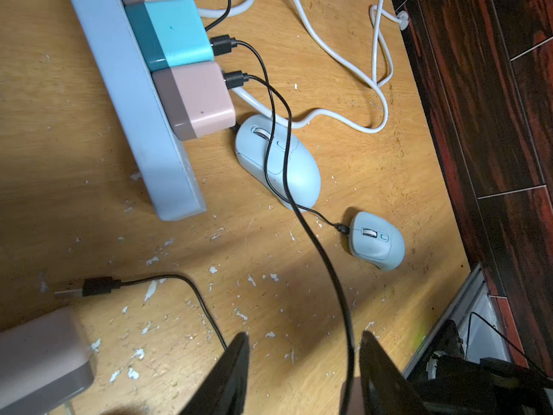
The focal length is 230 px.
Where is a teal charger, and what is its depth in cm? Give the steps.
Position in the image: (167, 26)
Endpoints: (136, 39), (203, 26)
Span in pixels = √((203 - 136)² + (39 - 26)²) = 68 px
Real span ≈ 4.3 cm
Depth = focal length · real span / span in pixels = 230 · 4.3 / 68 = 14.5 cm
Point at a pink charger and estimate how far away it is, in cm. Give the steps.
Position in the image: (193, 93)
Endpoints: (164, 109), (226, 87)
Span in pixels = √((226 - 164)² + (109 - 87)²) = 66 px
Real span ≈ 4.4 cm
Depth = focal length · real span / span in pixels = 230 · 4.4 / 66 = 15.3 cm
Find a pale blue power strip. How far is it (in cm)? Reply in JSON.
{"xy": [158, 150], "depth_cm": 14.9}
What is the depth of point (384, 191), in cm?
37.6
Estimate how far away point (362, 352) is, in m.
0.090
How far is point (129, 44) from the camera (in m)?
0.146
